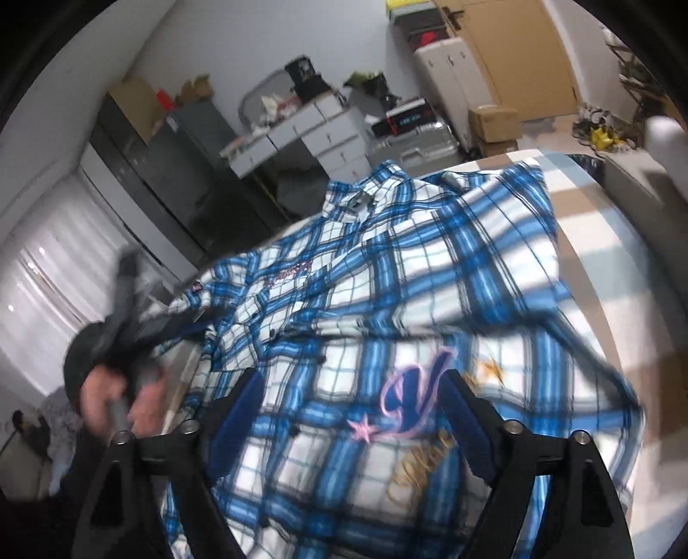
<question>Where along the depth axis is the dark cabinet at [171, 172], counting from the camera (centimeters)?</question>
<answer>Depth: 159.4 centimeters.</answer>
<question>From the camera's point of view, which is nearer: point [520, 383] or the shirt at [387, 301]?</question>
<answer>Should be point [520, 383].</answer>
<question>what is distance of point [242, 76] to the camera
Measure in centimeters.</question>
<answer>It's 134.4 centimeters away.</answer>
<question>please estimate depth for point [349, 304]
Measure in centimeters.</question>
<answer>Somewhere near 29.6 centimeters.</answer>
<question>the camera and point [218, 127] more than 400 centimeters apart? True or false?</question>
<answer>False</answer>
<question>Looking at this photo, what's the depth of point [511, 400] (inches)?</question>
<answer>Estimated at 5.7 inches.</answer>
